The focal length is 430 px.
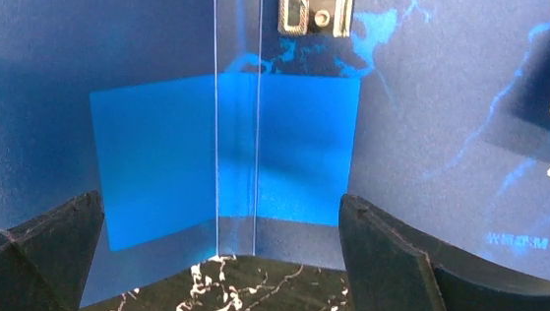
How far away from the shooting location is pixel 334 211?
20.5 cm

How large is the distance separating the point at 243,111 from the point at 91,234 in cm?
8.3

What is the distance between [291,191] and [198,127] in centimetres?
5.3

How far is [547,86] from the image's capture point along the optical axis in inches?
6.90

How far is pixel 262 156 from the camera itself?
19.6 centimetres

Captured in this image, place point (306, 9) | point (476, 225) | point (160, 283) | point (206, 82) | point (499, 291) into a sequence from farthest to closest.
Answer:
point (160, 283) > point (476, 225) > point (206, 82) > point (306, 9) > point (499, 291)

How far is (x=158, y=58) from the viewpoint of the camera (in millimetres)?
178

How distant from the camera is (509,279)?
0.249ft

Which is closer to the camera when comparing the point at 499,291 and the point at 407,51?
the point at 499,291

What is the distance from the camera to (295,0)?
16.2cm

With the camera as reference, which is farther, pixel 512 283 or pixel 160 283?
pixel 160 283

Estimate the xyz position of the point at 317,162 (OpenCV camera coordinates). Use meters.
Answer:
(0.019, 0.003, 0.195)

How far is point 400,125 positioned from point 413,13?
46 millimetres

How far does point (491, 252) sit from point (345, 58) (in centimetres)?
11.7

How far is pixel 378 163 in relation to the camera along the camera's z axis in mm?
194

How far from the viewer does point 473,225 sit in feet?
0.668

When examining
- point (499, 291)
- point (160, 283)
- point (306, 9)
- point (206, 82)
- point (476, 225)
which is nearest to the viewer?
point (499, 291)

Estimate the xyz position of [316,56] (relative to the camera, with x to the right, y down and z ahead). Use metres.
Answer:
(0.016, -0.040, 0.176)

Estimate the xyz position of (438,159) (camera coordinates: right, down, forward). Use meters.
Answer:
(0.070, 0.002, 0.191)

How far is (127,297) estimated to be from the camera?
0.240 m

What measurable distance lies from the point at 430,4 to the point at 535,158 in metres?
0.081

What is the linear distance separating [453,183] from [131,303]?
184 millimetres

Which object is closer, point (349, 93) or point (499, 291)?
point (499, 291)
